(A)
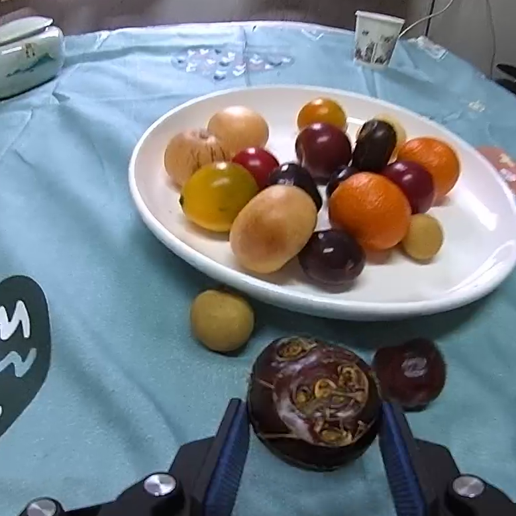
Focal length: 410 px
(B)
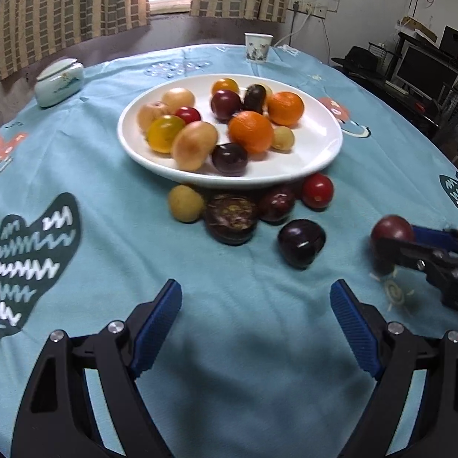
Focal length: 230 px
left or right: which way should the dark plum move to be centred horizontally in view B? left
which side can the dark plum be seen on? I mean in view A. right
